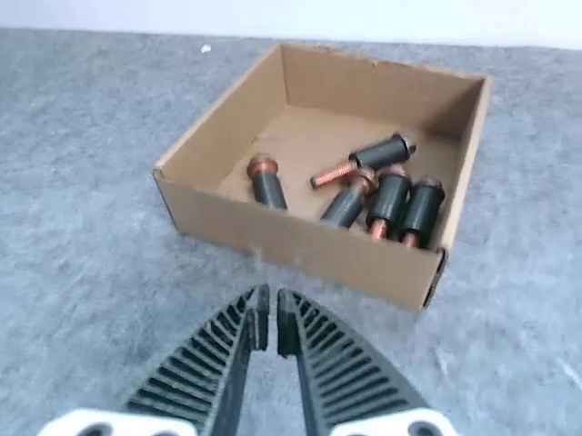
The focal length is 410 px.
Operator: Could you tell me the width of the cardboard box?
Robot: 15.0 cm
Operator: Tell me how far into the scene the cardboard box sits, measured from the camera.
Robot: 32.5 cm
